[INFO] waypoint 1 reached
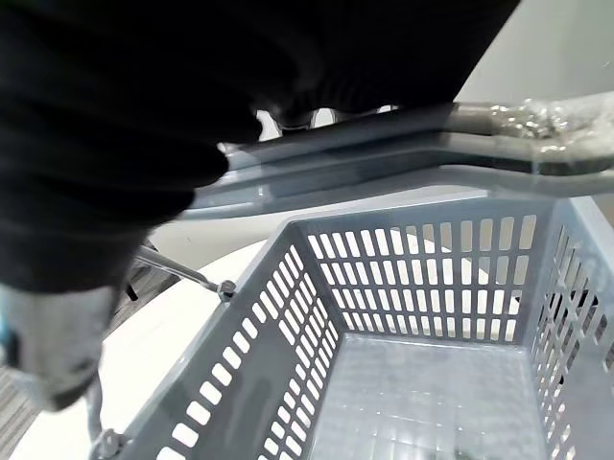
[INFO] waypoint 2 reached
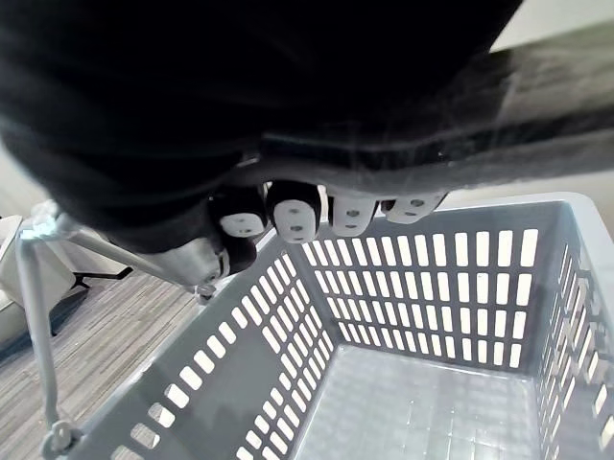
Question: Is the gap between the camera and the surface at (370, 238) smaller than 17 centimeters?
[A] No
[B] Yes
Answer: A

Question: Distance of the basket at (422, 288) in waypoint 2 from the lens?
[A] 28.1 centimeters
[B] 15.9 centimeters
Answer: A

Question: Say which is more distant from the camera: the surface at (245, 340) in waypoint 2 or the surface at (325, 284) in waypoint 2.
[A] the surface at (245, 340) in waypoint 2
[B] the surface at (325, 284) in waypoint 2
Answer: B

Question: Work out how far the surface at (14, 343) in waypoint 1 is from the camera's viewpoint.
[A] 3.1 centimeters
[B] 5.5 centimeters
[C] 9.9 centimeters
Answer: C

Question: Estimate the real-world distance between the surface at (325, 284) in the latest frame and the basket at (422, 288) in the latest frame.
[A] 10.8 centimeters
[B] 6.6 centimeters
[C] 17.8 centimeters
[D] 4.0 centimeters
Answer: A

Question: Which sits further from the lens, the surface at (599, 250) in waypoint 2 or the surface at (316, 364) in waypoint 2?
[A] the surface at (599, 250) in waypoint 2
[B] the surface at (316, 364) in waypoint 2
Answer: B

